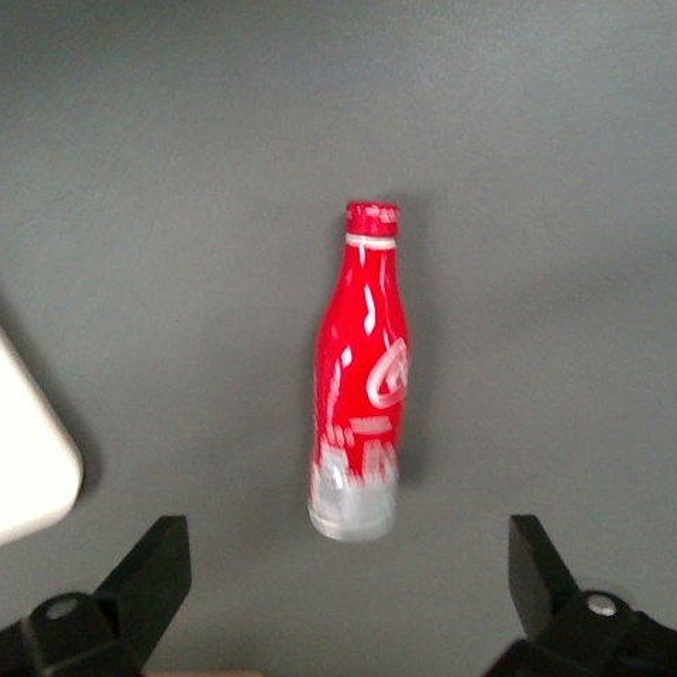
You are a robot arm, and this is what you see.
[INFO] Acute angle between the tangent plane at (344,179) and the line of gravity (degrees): 90
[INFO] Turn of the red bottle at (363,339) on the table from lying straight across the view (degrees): 87
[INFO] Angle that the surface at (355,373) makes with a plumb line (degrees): 80
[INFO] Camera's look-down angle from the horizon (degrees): 75
